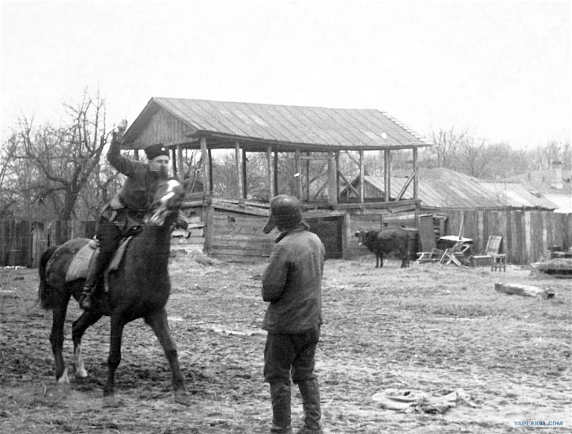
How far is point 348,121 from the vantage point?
121 feet

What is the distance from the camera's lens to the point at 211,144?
3253cm

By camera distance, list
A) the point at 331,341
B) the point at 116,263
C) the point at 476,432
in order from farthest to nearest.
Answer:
the point at 331,341
the point at 116,263
the point at 476,432

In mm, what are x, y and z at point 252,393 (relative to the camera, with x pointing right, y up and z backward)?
(-320, -1672, -7680)

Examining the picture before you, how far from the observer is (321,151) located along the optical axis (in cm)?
3353

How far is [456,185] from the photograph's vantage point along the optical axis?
2002 inches

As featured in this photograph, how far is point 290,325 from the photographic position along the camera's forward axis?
6.12m

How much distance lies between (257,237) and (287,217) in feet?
81.3

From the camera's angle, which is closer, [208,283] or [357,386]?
[357,386]

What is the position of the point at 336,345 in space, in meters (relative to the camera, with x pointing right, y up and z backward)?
(0.68, -1.72, -10.89)

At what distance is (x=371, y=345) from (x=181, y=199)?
14.9 feet

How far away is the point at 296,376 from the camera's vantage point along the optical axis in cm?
629

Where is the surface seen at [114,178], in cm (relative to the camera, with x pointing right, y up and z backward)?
(-644, 145, -3044)

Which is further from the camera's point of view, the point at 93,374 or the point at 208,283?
the point at 208,283

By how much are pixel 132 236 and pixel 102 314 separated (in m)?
0.95

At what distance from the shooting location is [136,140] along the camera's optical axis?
33.9 metres

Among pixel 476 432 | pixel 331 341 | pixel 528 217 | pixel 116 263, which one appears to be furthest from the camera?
pixel 528 217

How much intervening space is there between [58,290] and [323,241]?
2612cm

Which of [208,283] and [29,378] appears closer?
[29,378]

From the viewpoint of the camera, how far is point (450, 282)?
22.2 m

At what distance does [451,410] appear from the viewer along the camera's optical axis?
7.00 meters

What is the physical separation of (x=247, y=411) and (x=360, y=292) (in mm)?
12921

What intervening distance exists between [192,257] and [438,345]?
18.5 meters
